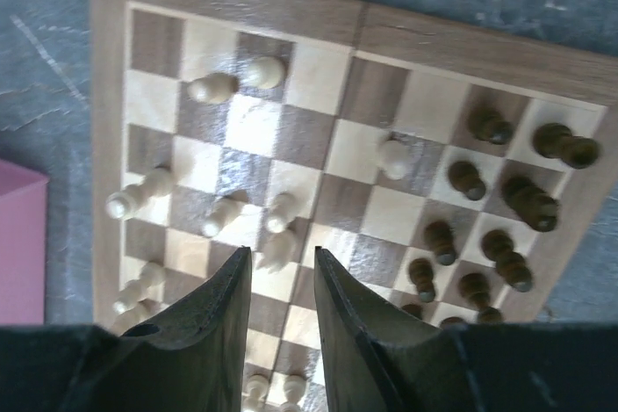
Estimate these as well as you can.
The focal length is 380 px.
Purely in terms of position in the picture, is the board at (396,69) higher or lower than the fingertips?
Higher.
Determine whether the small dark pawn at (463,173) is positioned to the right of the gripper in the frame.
Yes.
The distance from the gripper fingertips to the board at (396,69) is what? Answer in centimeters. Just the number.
11
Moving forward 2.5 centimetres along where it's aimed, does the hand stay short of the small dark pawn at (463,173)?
Yes.
